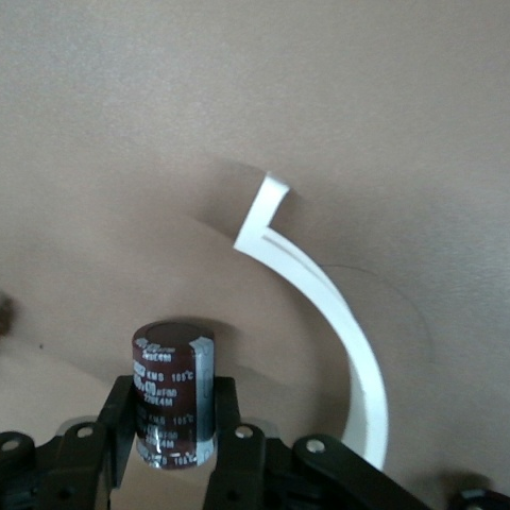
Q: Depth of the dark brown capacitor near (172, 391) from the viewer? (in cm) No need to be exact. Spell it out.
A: Fourteen centimetres
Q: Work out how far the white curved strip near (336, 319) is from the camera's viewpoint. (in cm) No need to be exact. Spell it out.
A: Fourteen centimetres
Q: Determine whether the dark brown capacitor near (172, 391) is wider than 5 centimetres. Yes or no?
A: No
